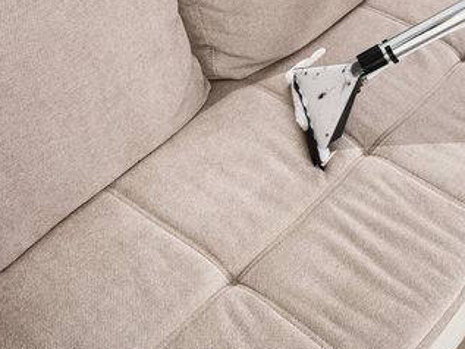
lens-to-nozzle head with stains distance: 5.5 feet.
